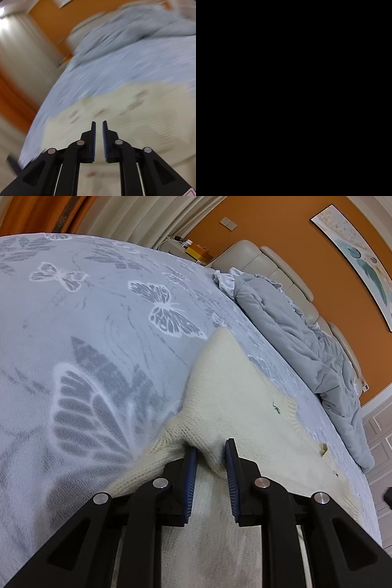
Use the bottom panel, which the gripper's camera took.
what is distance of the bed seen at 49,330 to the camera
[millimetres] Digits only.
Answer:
98
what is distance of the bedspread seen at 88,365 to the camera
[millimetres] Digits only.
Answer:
108
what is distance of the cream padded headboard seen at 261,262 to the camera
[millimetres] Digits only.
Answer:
1250
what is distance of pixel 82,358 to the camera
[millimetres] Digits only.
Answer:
108
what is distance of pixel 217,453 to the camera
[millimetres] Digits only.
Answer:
120
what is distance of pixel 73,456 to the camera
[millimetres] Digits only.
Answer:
74
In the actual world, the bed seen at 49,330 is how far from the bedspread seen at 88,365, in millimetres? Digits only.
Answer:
39
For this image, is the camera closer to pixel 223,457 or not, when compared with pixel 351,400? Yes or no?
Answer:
yes
